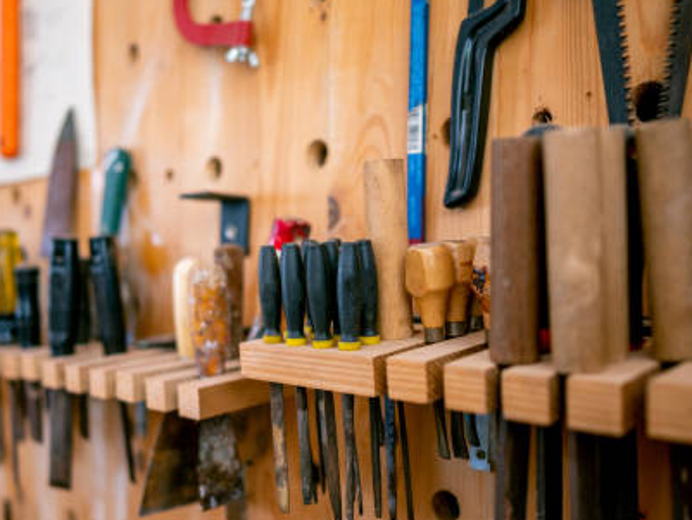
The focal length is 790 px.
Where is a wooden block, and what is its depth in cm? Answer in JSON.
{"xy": [323, 365], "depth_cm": 48.3}
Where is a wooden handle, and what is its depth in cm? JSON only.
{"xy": [575, 247], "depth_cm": 39.6}
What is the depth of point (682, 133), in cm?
39.4
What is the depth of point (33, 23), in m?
0.903
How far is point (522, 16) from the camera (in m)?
0.529
